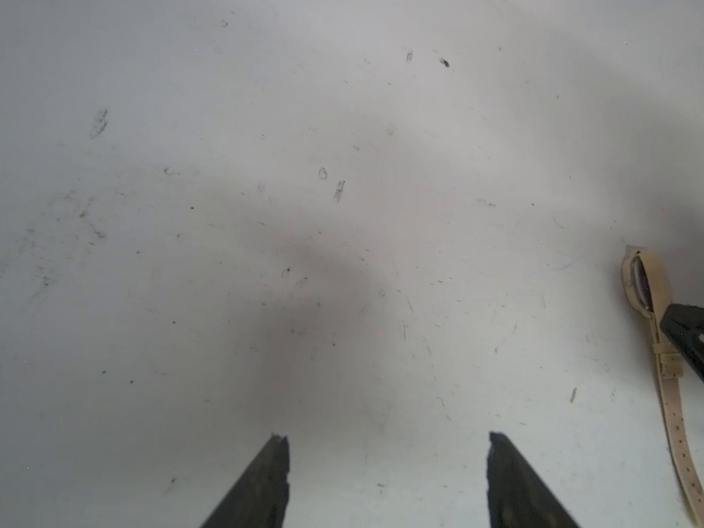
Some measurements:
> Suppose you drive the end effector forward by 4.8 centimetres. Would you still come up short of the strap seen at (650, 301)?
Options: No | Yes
Yes
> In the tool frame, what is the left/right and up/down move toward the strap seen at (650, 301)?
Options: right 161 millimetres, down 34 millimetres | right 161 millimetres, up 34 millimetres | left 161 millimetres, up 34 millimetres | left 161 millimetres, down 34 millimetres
right 161 millimetres, down 34 millimetres
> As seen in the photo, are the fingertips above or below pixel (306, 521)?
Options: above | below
above
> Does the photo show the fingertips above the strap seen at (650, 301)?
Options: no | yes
no
